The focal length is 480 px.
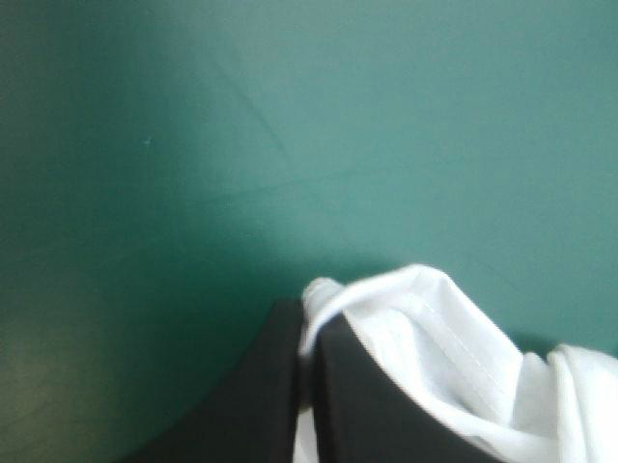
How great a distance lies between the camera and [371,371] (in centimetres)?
8.3

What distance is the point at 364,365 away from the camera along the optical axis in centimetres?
8.5

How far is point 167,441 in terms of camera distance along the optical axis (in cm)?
6.3

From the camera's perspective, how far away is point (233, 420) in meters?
0.068

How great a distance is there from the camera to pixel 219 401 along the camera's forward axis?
0.242 feet

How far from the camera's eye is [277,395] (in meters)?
0.075
